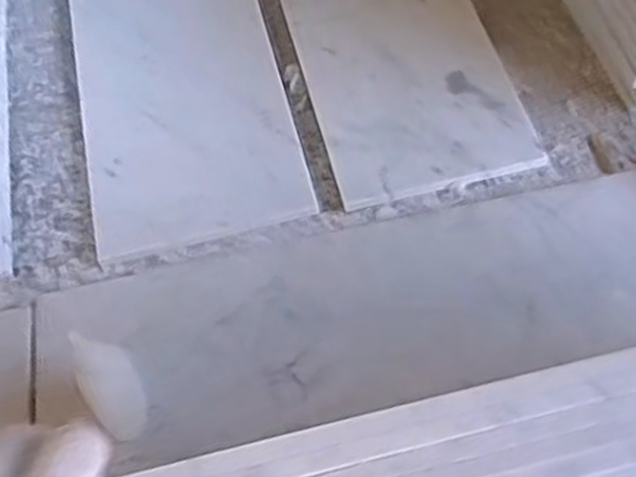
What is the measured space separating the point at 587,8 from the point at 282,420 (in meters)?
0.409

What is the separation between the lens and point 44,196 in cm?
62.1

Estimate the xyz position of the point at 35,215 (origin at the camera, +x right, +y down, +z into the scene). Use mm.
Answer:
(-196, -16, 611)

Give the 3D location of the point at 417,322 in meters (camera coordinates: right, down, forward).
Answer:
(0.065, 0.054, 0.517)

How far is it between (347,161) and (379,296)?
4.58 inches

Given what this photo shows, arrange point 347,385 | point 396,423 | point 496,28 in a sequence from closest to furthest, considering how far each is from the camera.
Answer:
point 396,423 < point 347,385 < point 496,28

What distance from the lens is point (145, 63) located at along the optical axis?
0.670m

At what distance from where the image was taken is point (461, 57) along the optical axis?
0.648 meters

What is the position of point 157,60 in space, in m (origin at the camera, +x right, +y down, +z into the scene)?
(-0.123, -0.141, 0.671)

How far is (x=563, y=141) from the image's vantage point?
0.598 m

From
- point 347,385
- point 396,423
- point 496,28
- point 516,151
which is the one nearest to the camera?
point 396,423

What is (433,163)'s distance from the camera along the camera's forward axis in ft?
1.930

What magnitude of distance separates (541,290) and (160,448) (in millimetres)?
255

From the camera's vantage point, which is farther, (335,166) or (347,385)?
(335,166)

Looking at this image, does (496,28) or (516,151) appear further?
(496,28)

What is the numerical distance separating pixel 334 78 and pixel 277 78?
0.046 m

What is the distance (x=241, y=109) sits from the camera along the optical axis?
0.641 m

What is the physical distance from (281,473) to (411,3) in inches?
18.73

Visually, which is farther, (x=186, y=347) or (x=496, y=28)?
(x=496, y=28)

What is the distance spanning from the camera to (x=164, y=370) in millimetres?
513

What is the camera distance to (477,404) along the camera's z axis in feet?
1.075

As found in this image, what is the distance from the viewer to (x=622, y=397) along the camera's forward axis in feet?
1.049

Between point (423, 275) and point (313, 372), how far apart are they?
0.096 metres
